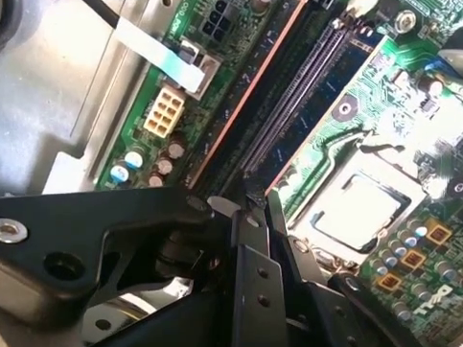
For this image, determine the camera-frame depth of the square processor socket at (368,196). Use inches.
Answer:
About 7.3 inches from the camera.
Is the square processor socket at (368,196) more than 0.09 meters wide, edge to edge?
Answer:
no
